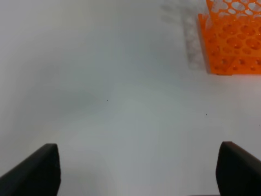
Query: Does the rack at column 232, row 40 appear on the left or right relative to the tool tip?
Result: right
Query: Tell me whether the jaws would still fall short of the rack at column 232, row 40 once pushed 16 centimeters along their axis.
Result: yep
